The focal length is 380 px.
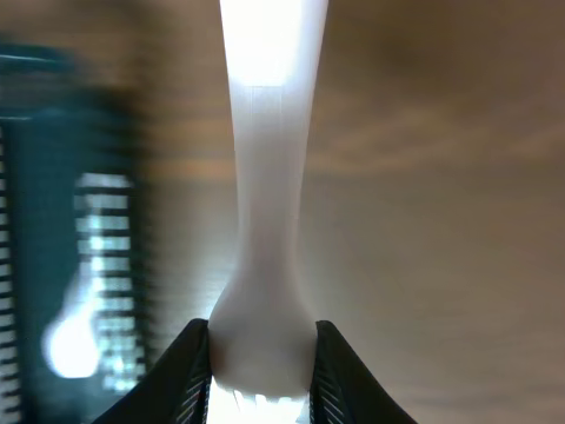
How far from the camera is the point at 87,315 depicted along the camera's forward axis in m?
0.28

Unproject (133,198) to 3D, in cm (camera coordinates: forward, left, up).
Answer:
(27.2, 10.9, 1.0)

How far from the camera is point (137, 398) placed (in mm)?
61

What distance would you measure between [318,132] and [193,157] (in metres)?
0.09

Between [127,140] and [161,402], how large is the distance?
24.2cm

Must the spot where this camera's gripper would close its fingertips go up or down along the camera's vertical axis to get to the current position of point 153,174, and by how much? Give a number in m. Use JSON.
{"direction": "up", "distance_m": 0.061}

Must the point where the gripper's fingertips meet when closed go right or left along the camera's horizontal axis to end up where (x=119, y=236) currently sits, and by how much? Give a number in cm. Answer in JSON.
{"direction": "left", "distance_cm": 11.4}

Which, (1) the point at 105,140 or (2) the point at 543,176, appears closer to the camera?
(2) the point at 543,176

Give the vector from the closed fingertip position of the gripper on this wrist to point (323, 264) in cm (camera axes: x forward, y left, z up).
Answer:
(17.1, -3.4, -0.2)

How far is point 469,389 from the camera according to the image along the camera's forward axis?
265 millimetres

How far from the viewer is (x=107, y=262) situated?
274 millimetres

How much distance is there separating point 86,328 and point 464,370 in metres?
0.27

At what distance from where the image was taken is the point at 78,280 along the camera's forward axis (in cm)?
27.7

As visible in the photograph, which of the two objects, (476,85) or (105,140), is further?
(105,140)

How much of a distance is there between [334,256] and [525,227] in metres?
0.12

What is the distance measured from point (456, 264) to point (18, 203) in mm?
316

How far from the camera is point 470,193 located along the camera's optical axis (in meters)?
0.25

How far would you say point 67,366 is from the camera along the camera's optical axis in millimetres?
284

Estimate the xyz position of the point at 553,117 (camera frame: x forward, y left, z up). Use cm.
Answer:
(24.7, -16.9, 5.9)

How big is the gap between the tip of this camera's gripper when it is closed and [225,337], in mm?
9

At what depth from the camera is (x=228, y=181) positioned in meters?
0.27

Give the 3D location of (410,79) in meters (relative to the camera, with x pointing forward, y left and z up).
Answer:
(0.252, -0.082, 0.086)

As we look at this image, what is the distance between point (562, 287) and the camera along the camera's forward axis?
0.26 meters

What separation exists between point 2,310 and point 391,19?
1.114 ft
